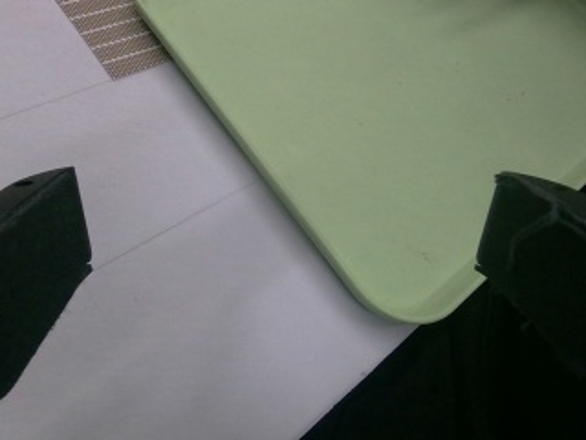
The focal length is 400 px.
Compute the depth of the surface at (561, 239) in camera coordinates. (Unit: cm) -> 7.1 centimetres
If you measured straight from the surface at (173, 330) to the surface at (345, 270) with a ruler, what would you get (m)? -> 0.084 metres
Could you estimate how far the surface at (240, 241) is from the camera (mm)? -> 193 millimetres
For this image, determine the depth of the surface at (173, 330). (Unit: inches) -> 6.5 inches
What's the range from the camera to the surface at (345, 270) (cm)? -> 19.4 centimetres
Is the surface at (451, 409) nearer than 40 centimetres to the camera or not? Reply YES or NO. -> YES
